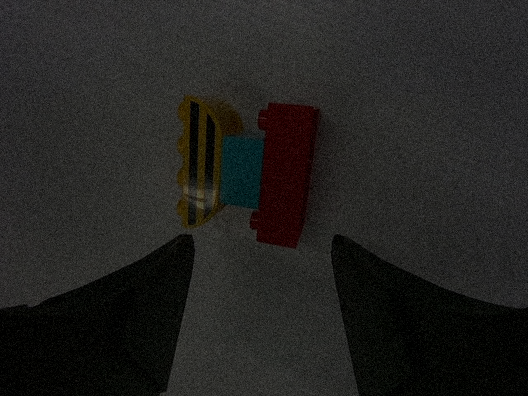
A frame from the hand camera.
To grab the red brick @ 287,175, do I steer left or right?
Right.
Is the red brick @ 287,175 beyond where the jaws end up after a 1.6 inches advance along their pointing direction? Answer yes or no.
No.
